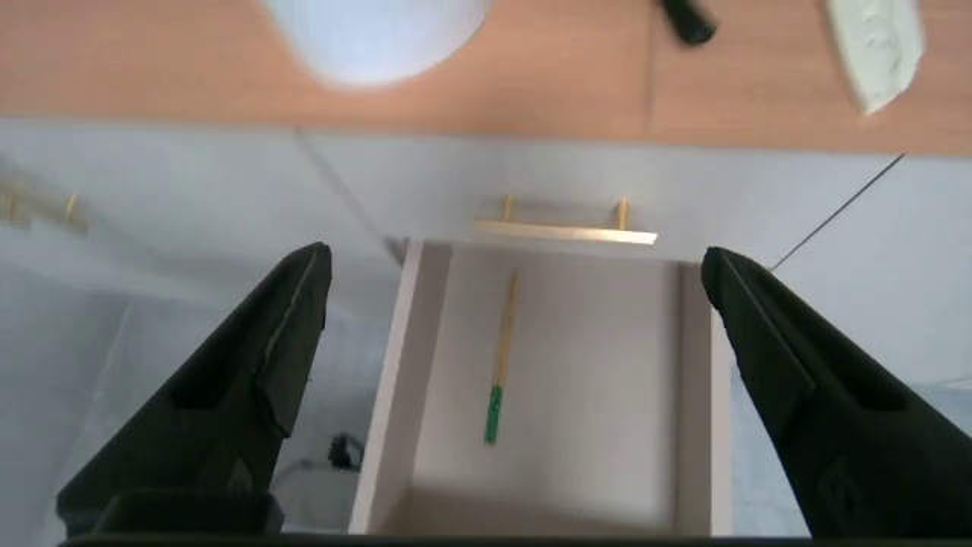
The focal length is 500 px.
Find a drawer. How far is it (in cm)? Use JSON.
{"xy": [691, 411], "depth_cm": 56.6}
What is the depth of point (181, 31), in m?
0.355
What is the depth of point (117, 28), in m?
0.369
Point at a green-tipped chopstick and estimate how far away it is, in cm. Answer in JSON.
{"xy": [501, 365], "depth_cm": 65.1}
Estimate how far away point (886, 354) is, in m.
0.668
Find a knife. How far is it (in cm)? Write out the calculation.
Position in the image: (878, 44)
Endpoints: (841, 58), (921, 44)
Apparent size = sqrt((921 - 841)**2 + (58 - 44)**2) = 81 px
Real size ~ 4.2 cm
Distance = focal length * real size / apparent size = 500 * 4.2 / 81 = 25.9 cm
